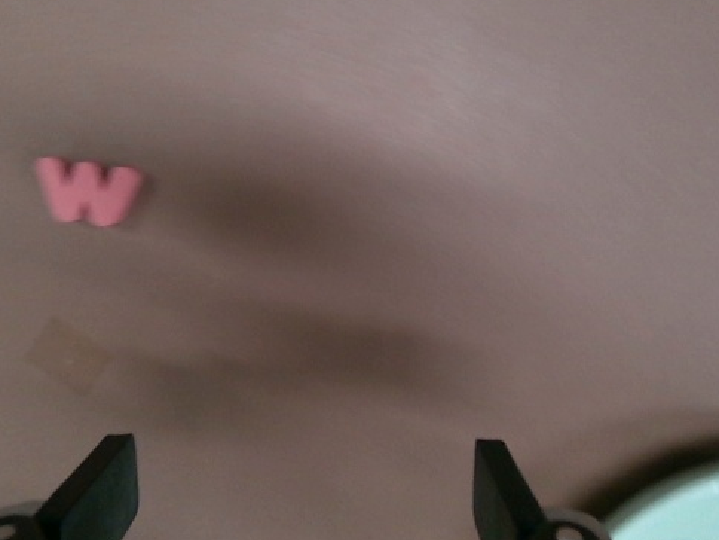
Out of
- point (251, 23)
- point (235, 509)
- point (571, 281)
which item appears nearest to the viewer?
point (251, 23)

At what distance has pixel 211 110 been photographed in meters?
0.214

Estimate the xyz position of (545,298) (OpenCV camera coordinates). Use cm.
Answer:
(7.5, 1.1, 23.4)

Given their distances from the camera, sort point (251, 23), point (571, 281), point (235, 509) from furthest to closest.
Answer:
1. point (235, 509)
2. point (571, 281)
3. point (251, 23)

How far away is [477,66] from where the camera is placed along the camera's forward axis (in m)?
0.212

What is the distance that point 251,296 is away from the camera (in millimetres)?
232

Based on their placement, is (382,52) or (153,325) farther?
(153,325)

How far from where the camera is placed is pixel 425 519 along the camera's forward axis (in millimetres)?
257

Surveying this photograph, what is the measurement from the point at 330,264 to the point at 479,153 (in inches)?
2.83

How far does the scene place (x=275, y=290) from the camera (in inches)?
9.11

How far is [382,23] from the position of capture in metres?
0.207

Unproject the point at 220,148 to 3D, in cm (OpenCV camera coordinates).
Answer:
(-5.3, -4.7, 21.7)

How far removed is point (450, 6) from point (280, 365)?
0.155 metres

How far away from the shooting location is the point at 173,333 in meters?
0.235

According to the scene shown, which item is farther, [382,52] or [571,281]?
[571,281]

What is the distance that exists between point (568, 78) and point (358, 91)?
0.259 feet

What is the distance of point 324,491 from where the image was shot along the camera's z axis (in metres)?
0.254

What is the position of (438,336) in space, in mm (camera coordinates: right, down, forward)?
(32, 27, 237)

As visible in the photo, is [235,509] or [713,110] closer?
[713,110]

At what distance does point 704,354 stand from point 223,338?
0.652 feet

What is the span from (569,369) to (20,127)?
239 millimetres

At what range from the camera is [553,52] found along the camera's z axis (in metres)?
0.211

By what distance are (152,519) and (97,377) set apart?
7.0cm
